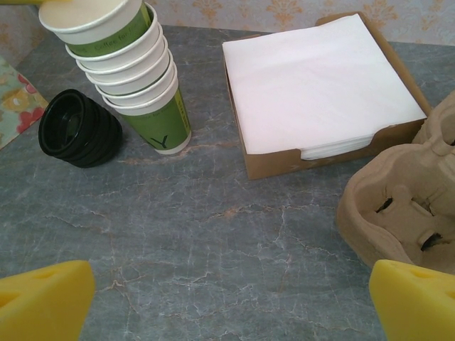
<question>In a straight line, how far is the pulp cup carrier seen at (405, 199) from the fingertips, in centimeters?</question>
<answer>~23.4 cm</answer>
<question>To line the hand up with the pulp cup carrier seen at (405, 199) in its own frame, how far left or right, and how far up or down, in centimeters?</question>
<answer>right: 16.4 cm and down: 6.8 cm</answer>
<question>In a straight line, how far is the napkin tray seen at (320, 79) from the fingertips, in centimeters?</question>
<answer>~31.8 cm</answer>
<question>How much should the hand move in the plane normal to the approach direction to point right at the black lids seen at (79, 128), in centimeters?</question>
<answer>left: 18.5 cm and down: 3.1 cm</answer>
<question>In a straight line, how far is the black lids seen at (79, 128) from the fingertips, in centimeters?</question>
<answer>~31.8 cm</answer>
